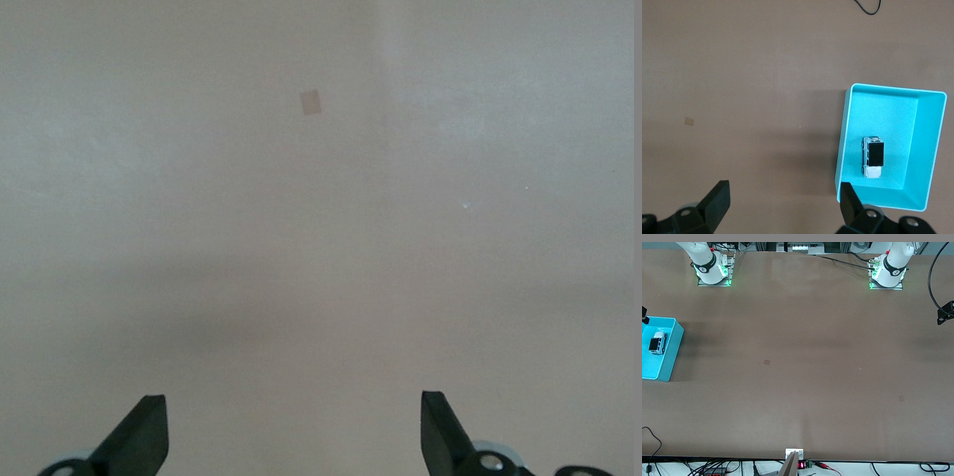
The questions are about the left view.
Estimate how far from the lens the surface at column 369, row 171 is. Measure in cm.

56.8 centimetres

